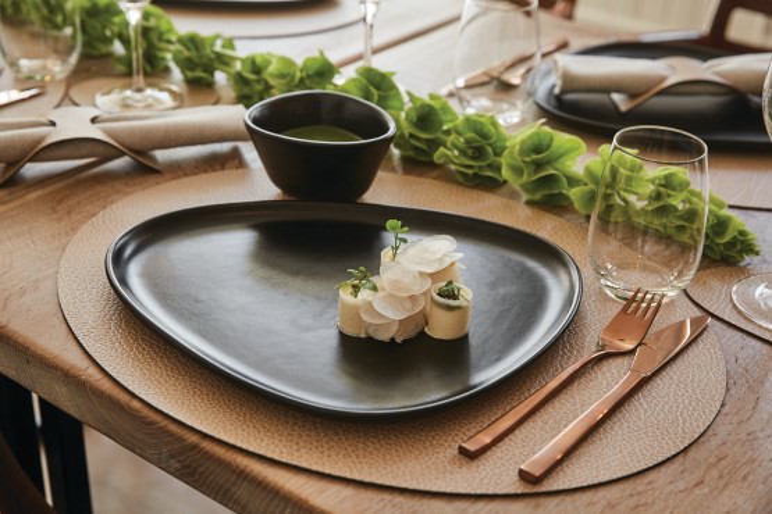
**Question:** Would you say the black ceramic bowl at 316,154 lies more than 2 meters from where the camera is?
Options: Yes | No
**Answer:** No

